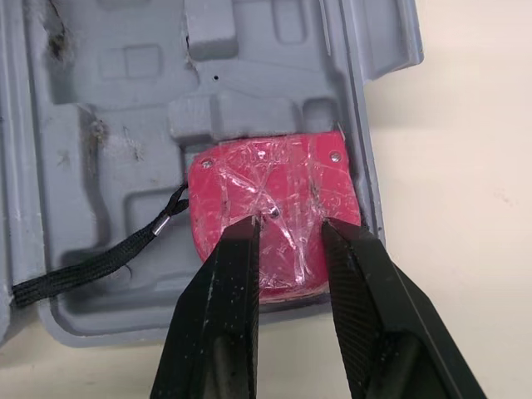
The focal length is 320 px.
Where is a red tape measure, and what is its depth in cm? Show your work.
Location: (266, 182)
Endpoints: (192, 231), (358, 207)
Apparent span = √((358 - 192)² + (231 - 207)²) = 168 px
Physical span ≈ 5.5 cm
Depth = focal length · physical span / apparent span = 320 · 5.5 / 168 = 10.5 cm
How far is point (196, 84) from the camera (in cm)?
12.9
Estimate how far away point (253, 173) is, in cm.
10.8
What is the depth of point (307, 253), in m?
0.10
